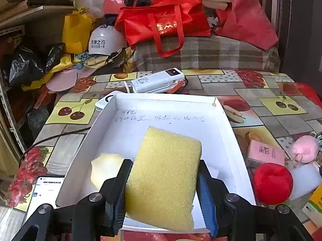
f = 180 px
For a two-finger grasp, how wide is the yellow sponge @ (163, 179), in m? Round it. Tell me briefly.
The yellow sponge @ (163, 179) is roughly 0.04 m across.
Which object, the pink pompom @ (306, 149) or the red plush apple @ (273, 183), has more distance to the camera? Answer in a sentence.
Of the pink pompom @ (306, 149) and the red plush apple @ (273, 183), the more remote from the camera is the pink pompom.
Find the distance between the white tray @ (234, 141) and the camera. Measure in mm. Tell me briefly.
The white tray @ (234, 141) sits 277 mm from the camera.
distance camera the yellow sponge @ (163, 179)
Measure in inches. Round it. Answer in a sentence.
The estimated depth of the yellow sponge @ (163, 179) from the camera is 4 in.
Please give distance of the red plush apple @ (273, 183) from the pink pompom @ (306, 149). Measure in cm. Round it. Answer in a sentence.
The direct distance between the red plush apple @ (273, 183) and the pink pompom @ (306, 149) works out to 14 cm.
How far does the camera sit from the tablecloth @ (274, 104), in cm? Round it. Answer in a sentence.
From where the picture was taken, the tablecloth @ (274, 104) is about 46 cm away.
